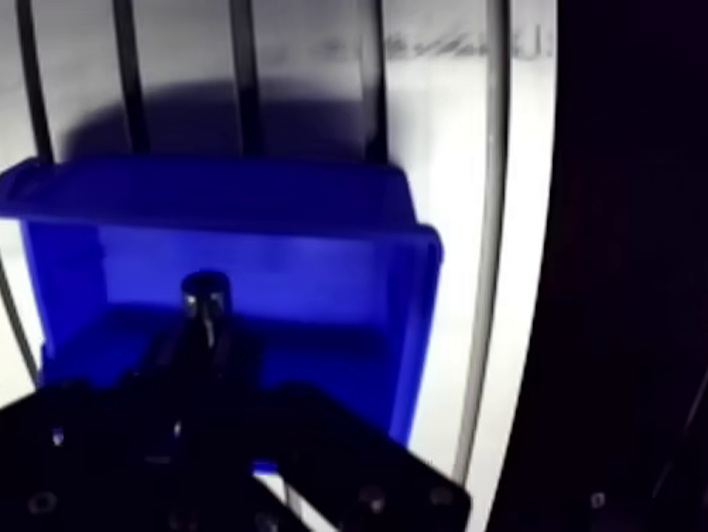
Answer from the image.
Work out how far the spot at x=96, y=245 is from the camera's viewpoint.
23.1 cm
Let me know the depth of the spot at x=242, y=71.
20.8 cm
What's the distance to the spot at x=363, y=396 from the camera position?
22.4 cm
